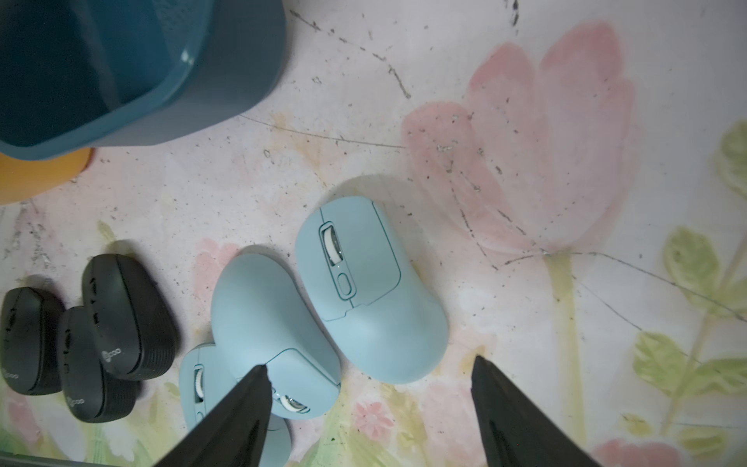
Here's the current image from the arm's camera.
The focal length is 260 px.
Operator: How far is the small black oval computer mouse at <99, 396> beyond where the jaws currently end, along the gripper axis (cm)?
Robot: ~6.8 centimeters.
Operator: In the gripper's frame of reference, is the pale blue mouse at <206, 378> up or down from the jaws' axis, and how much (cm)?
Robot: Down 7.5 centimeters.
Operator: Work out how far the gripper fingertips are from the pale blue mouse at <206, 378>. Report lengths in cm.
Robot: ~14.5 centimeters.
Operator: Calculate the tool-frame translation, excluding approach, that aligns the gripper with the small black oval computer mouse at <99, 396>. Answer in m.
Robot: Left 0.218 meters, down 0.117 meters.
